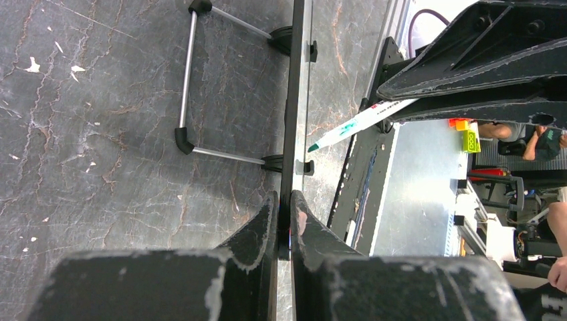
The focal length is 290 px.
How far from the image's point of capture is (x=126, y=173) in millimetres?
235

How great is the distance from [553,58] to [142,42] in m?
0.281

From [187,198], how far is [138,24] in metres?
0.159

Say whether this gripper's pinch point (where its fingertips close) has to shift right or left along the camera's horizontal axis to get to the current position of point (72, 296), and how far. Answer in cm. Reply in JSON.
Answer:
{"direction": "left", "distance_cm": 2.4}

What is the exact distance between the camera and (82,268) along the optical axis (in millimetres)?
36

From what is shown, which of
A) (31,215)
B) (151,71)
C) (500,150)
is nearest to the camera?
(31,215)

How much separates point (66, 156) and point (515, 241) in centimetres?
116.0

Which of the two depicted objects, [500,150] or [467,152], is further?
[500,150]

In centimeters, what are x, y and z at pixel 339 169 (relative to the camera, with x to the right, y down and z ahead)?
(7.9, 1.3, 44.1)

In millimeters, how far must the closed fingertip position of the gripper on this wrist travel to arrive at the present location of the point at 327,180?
277

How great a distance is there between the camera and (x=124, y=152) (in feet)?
0.770

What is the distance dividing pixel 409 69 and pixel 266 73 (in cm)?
20.9

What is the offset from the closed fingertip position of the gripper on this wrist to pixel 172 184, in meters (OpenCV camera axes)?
(-0.103, 0.002, 0.111)

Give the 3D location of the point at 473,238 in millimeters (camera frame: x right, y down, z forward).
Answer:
(541, 225, 835)

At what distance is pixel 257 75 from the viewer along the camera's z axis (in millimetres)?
339

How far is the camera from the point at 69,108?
0.211m

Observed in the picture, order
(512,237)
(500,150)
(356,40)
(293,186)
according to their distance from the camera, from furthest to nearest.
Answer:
(500,150) > (512,237) > (356,40) > (293,186)

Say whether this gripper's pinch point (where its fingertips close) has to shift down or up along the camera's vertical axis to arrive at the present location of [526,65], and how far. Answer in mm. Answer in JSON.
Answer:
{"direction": "up", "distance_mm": 64}

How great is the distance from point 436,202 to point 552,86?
62.4 cm

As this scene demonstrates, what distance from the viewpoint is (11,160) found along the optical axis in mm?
188

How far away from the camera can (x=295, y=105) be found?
0.143m

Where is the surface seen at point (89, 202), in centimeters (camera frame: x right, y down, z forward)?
(-15.0, 3.1, 21.6)

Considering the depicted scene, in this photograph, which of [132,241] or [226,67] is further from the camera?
[226,67]

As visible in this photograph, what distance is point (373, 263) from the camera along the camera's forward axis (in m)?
0.035

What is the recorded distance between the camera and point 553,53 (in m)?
0.128

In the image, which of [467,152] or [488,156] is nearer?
[467,152]

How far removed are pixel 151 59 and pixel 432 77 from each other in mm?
227
